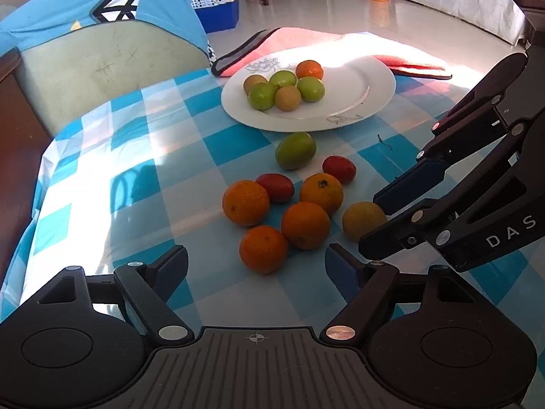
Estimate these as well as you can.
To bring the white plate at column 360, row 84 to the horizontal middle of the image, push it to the left.
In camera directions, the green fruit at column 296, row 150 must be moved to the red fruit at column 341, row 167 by 33 mm to the right, 14 mm down and 17 mm back.
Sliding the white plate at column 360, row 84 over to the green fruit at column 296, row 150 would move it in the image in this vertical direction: down.
